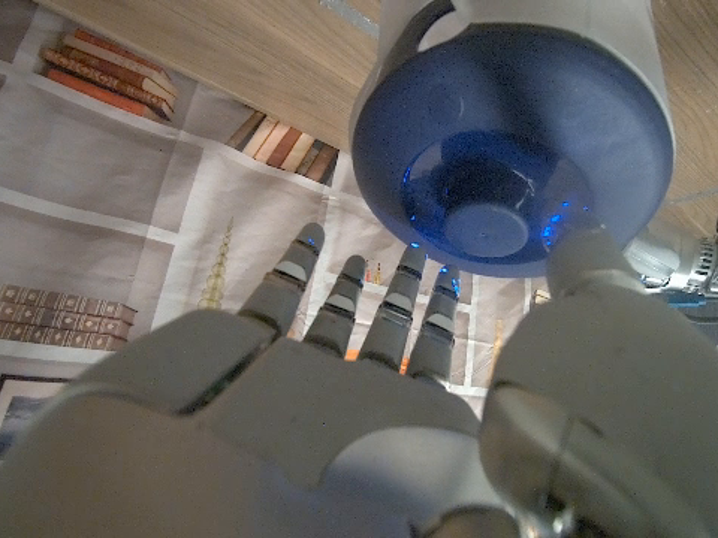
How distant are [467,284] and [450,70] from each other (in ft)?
2.176

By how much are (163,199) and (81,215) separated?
0.095m

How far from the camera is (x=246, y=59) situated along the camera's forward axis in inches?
20.01

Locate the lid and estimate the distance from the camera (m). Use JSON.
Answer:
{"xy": [509, 135], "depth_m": 0.113}

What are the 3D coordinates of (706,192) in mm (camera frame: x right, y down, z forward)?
(633, -131, 533)

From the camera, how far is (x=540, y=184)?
113mm

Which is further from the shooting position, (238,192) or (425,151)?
(238,192)

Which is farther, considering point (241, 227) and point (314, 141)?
point (314, 141)

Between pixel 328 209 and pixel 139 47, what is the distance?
13.22 inches

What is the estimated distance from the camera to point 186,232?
54.9cm

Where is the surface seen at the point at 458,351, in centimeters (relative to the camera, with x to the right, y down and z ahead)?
(21.4, 16.4, 68.5)

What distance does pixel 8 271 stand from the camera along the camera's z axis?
47.2 cm

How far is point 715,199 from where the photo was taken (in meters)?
0.546

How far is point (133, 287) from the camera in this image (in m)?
0.512

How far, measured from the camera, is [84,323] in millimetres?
486

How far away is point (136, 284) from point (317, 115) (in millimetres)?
361

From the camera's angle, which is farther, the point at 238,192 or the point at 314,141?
the point at 314,141

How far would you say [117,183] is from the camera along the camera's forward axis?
0.527 metres
